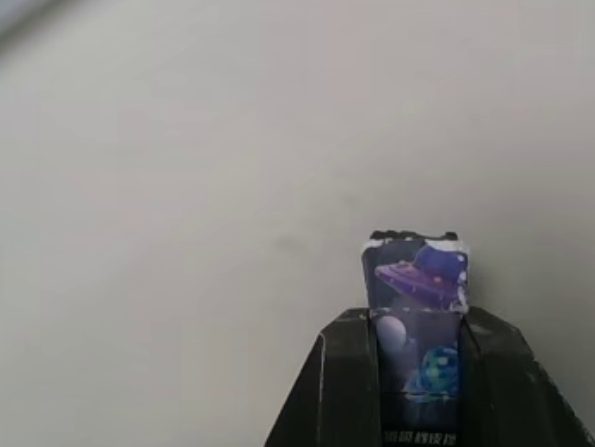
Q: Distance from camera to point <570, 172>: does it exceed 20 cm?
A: no
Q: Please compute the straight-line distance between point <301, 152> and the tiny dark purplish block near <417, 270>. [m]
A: They're about 0.039 m apart.
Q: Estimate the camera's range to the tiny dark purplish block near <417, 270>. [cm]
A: It's about 11.0 cm away.
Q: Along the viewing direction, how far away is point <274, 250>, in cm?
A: Approximately 13.2 cm.
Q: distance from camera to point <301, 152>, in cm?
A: Approximately 13.6 cm.
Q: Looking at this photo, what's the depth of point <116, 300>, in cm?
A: 12.9 cm.
